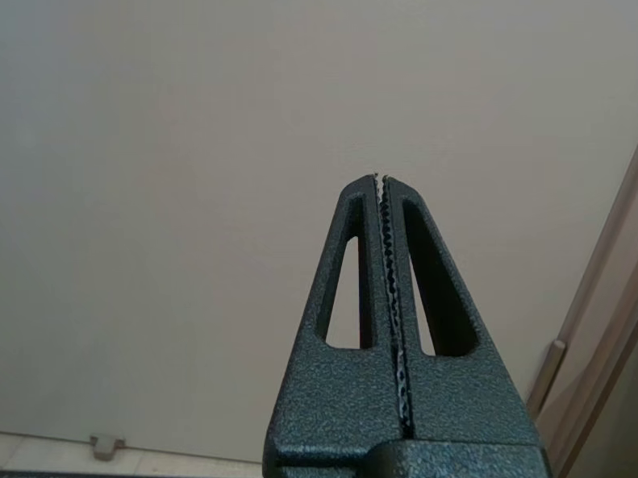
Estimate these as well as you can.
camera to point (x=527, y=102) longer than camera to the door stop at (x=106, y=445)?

No.

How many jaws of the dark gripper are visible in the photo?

Two jaws of the gripper are visible.

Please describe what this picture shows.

The picture shows a dark, speckled gripper with tapered, serrated jaws pointing towards a large, plain, pale surface, with a brownish frame at the right and a strip of light floor at the lower left.

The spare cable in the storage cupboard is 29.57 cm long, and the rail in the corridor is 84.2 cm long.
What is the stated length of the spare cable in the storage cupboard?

29.57 cm

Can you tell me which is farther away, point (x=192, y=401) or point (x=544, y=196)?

Point (x=192, y=401).

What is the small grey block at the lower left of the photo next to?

The small grey block is next to the bottom edge of a large, pale, flat panel.

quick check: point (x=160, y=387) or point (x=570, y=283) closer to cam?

Point (x=570, y=283).

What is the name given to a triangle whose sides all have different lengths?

A scalene triangle

